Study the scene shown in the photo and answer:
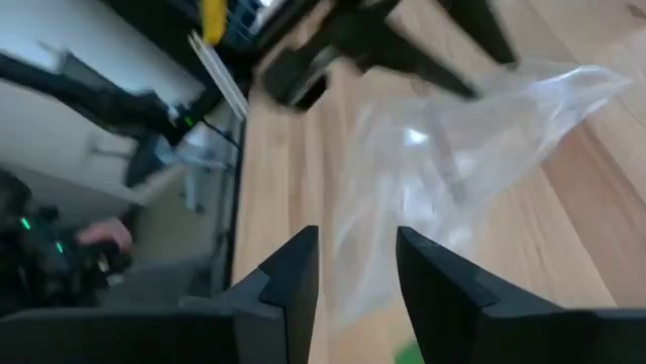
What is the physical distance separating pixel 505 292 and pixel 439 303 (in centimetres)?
1.5

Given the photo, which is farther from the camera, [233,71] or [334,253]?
[233,71]

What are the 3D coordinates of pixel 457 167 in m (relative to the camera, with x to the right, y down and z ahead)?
(0.088, -0.012, 0.223)

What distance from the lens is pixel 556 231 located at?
0.552 ft

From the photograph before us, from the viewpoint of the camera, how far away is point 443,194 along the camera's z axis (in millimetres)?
223

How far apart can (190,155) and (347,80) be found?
2.26 m

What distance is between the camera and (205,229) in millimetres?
2162

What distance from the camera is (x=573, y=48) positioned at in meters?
0.20

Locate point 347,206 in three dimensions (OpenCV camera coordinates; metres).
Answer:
(0.017, 0.019, 0.283)

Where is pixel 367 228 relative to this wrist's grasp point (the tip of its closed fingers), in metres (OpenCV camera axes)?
(0.021, 0.016, 0.150)

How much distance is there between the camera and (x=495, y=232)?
190mm

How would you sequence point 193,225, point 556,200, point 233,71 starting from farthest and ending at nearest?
1. point 193,225
2. point 233,71
3. point 556,200

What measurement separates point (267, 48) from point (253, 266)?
1.211 ft

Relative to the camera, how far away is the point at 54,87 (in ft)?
2.04

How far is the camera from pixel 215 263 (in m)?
0.38

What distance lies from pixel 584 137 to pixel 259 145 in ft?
1.17

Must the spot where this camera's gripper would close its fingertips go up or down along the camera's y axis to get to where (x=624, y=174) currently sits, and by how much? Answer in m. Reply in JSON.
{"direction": "up", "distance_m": 0.023}

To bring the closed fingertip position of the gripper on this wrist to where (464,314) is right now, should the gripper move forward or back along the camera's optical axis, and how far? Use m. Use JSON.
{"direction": "back", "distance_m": 0.046}

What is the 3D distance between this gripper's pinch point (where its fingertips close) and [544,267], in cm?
11.7

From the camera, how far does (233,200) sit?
0.44 m

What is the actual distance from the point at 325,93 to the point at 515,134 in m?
0.22

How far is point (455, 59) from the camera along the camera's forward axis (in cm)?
26.0

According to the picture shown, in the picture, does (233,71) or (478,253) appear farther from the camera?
(233,71)

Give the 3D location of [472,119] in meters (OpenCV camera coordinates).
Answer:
(0.101, -0.045, 0.228)

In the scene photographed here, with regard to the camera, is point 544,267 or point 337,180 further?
point 337,180

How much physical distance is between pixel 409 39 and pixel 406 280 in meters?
0.13

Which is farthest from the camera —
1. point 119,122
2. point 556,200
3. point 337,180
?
point 119,122
